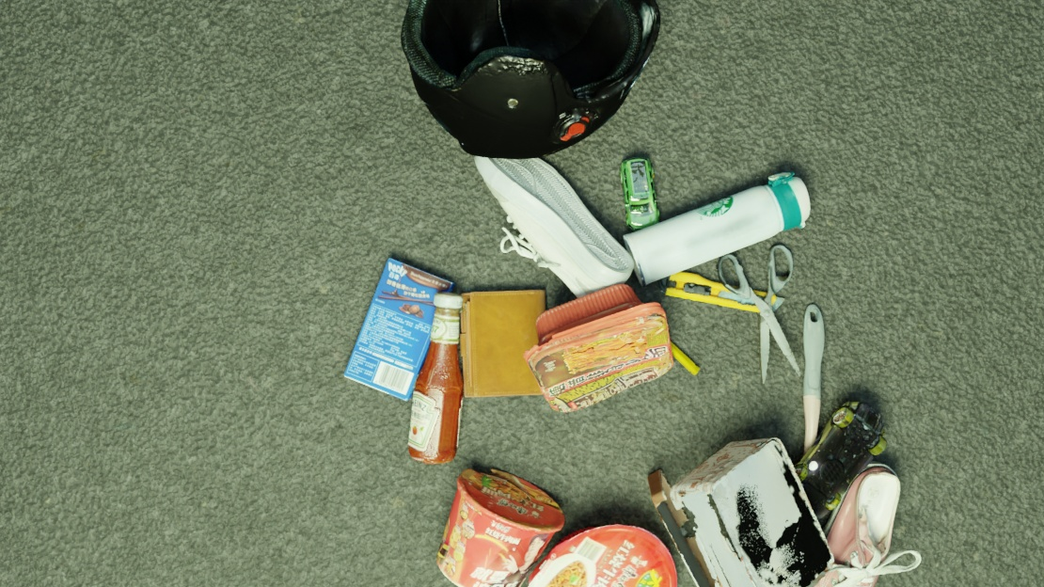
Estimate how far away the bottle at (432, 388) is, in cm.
104.5
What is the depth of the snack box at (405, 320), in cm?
106.4
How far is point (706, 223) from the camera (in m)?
1.008
